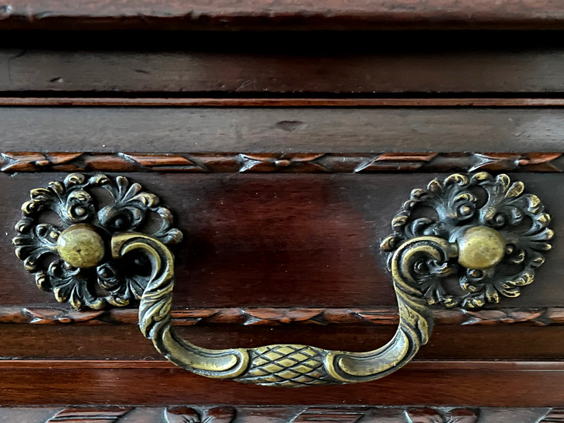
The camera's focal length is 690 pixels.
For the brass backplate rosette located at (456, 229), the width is 4.3 cm.
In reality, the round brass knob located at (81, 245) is 1.2 cm wide.
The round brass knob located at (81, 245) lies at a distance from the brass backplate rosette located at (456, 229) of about 9.2 cm.
